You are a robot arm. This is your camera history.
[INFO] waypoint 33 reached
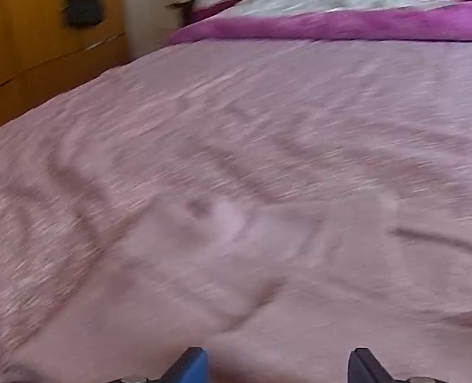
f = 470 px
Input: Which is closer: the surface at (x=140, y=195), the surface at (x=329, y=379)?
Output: surface at (x=329, y=379)
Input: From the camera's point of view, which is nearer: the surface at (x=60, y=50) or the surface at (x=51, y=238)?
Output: surface at (x=51, y=238)
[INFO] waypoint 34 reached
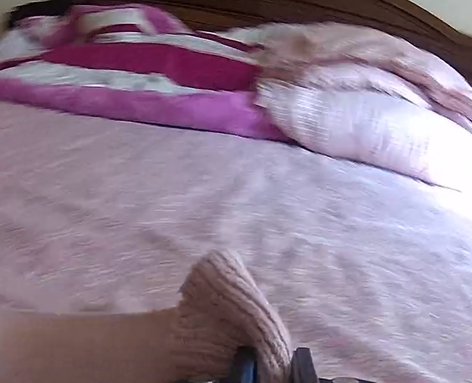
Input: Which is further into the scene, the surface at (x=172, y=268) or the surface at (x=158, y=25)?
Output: surface at (x=158, y=25)
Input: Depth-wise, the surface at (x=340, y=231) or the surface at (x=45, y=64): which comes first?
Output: surface at (x=340, y=231)
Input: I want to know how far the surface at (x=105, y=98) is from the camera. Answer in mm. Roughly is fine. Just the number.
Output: 1164
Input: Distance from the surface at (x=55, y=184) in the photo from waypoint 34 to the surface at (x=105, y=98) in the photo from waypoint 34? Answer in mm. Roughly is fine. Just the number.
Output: 644
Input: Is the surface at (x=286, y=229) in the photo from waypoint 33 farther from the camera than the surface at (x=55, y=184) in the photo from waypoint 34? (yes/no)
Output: no
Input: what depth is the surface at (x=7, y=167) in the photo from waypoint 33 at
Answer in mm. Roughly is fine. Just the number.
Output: 568
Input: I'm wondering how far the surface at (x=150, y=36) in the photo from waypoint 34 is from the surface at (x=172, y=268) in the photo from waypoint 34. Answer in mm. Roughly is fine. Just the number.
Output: 1499
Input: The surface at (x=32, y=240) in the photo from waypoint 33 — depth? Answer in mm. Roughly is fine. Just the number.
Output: 374
